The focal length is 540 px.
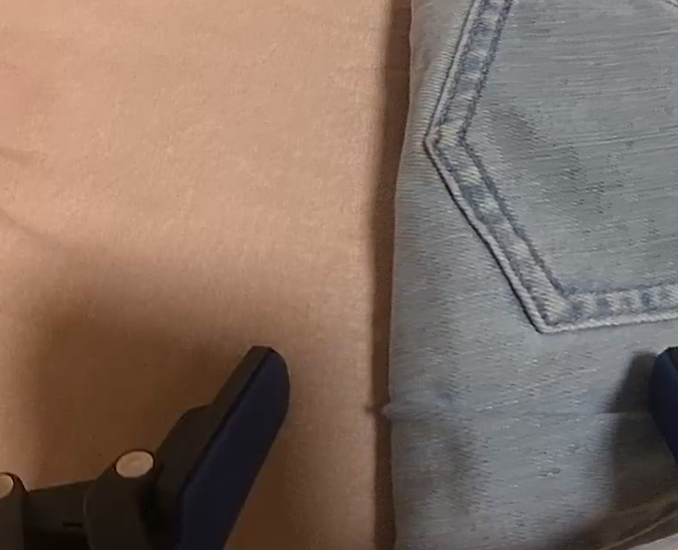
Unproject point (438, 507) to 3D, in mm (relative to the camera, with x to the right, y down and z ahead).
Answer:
(18, 49, 104)

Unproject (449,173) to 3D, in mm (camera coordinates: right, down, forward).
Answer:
(24, -22, 114)

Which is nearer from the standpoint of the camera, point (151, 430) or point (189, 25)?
point (151, 430)

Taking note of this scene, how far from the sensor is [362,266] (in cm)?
13.2

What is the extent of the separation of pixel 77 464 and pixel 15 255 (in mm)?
47

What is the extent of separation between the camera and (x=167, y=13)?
0.463ft

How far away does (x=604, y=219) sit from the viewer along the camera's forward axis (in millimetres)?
110

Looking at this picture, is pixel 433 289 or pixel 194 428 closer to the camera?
pixel 194 428

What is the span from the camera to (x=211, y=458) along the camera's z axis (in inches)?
3.22

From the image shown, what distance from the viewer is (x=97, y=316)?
0.111 metres

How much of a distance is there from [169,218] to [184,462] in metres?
0.062

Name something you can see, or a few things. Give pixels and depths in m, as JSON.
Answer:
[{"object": "pink bedspread", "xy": [78, 80], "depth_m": 0.126}]

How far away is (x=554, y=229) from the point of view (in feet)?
0.361

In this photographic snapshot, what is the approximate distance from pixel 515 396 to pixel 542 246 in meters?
0.033

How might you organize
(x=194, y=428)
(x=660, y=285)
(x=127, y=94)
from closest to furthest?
(x=194, y=428) → (x=660, y=285) → (x=127, y=94)

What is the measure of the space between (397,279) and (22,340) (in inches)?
3.41

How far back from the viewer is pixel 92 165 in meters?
0.121

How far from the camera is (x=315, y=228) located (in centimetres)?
13.2
